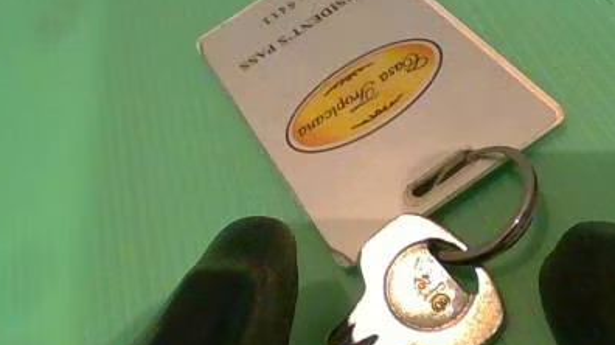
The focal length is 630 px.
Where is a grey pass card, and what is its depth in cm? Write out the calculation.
Position in the image: (365, 92)
Edges: (269, 155), (463, 25)
Apparent size = √((463 − 269)² + (155 − 25)²) = 234 px
Physical size ≈ 5.3 cm
Depth = focal length × physical size / apparent size = 630 × 5.3 / 234 = 14.3 cm
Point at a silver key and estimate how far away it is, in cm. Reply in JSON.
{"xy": [413, 300], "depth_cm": 11.0}
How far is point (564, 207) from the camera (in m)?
0.12
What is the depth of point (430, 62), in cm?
14.1
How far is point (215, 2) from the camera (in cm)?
18.8
